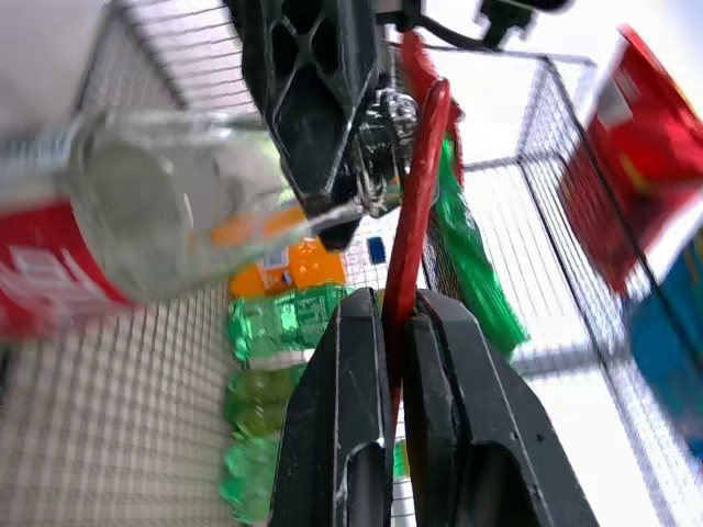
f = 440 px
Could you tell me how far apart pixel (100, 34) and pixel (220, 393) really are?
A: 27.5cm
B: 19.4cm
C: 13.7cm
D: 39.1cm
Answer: A: 27.5cm
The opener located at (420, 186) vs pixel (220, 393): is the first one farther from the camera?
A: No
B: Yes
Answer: A: No
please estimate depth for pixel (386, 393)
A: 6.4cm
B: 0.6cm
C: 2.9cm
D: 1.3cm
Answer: A: 6.4cm
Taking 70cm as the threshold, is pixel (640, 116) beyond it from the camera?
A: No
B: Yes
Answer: A: No
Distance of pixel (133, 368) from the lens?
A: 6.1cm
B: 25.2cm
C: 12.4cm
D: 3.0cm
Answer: B: 25.2cm
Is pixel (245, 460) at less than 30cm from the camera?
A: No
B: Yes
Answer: A: No
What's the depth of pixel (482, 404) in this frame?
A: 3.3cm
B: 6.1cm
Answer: B: 6.1cm
